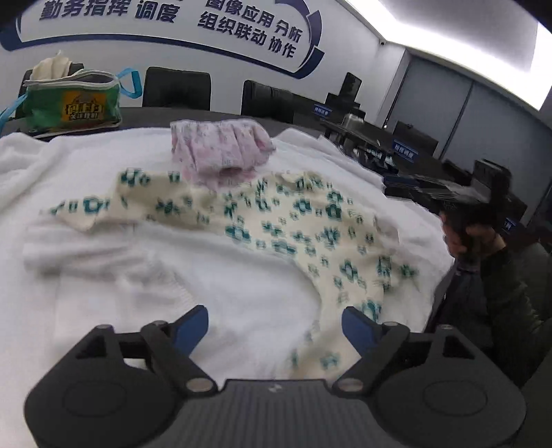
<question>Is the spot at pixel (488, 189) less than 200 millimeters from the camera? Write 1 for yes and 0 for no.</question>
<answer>0</answer>
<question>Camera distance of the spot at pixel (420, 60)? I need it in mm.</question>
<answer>3052 millimeters.</answer>
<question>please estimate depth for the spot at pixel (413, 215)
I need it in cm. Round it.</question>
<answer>Around 64 centimeters.</answer>
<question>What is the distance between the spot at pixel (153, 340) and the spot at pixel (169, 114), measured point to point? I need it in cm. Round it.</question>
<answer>approx 93 centimeters</answer>
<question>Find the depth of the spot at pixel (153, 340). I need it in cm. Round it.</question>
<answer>Around 8 centimeters.</answer>
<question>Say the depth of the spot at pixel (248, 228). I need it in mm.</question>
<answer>About 300 millimeters from the camera.</answer>
